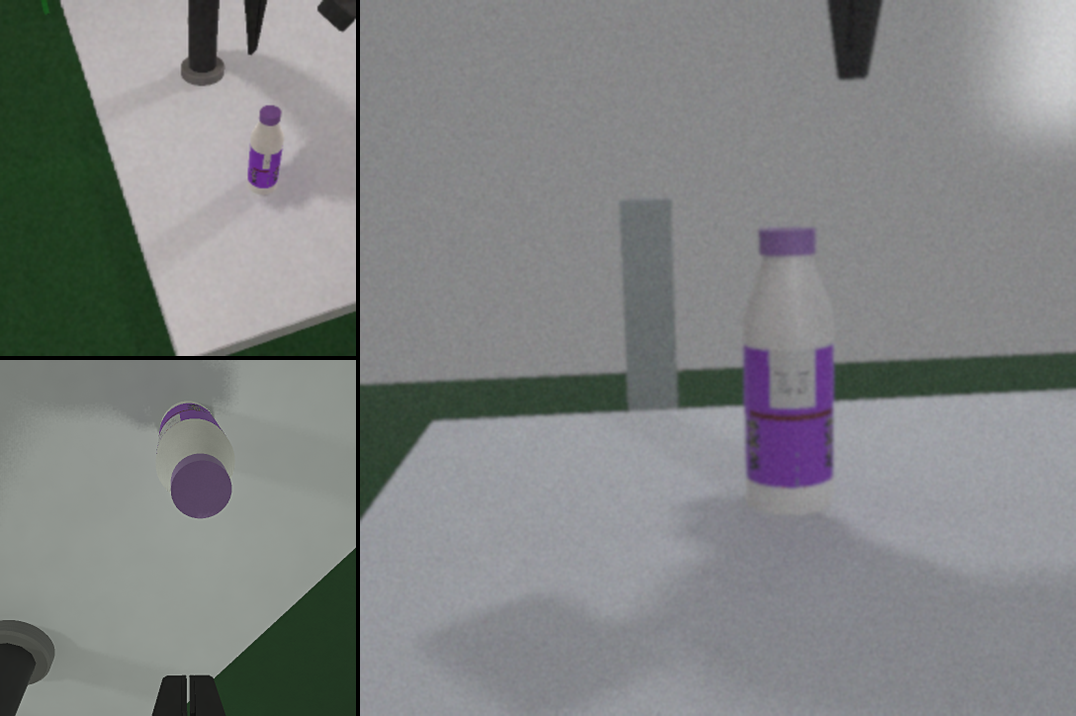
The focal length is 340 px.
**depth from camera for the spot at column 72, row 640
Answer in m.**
About 0.412 m.

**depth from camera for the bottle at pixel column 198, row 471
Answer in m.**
About 0.163 m.

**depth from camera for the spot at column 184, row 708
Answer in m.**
About 0.107 m.

